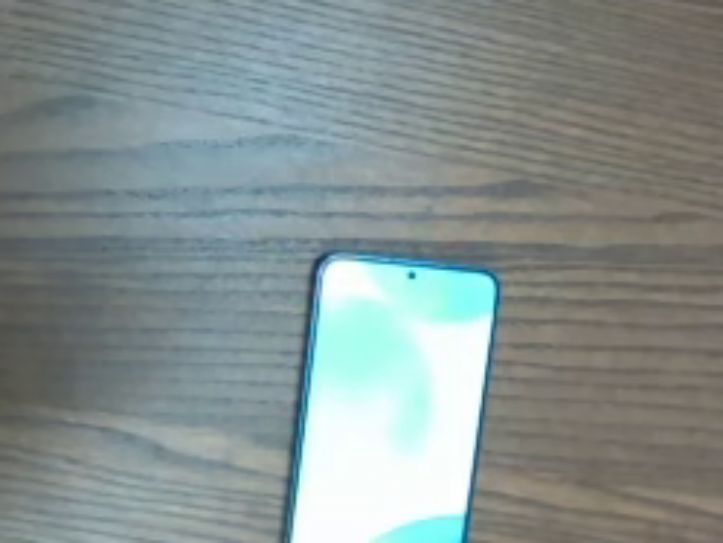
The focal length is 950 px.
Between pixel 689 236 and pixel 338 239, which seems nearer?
pixel 338 239

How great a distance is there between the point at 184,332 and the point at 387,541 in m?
0.119

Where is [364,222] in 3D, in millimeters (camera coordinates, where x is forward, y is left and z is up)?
(382, 0, 20)

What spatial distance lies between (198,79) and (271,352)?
0.110m

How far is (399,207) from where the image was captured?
386mm

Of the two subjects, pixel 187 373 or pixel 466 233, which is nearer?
pixel 187 373

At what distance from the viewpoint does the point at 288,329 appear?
37.7 cm

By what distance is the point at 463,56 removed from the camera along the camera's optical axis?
388 millimetres

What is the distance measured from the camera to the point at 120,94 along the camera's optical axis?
348mm

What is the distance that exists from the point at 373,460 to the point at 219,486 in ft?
0.205

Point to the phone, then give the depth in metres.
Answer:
[393,451], 0.386 metres

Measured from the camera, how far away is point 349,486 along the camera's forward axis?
1.255ft

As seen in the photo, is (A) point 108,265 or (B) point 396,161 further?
(B) point 396,161

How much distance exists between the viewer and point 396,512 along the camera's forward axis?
0.389 metres

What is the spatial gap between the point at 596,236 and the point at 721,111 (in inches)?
2.97

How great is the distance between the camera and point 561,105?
0.403m

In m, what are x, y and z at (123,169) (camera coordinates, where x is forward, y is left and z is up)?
(0.351, 0.091, 0.039)

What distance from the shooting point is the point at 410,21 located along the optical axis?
1.248 ft
